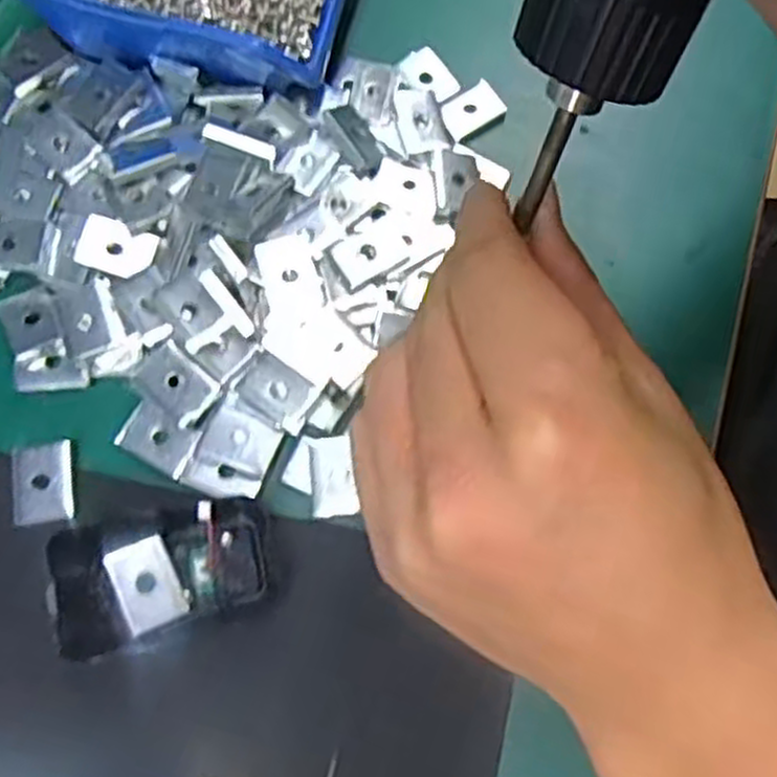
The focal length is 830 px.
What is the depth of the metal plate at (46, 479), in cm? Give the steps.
Endpoints: (43, 444), (43, 526)
Physical span ≈ 2.9 cm
Apparent span = 526 - 444 = 82 px
Depth = focal length × physical span / apparent span = 830 × 2.9 / 82 = 29.4 cm
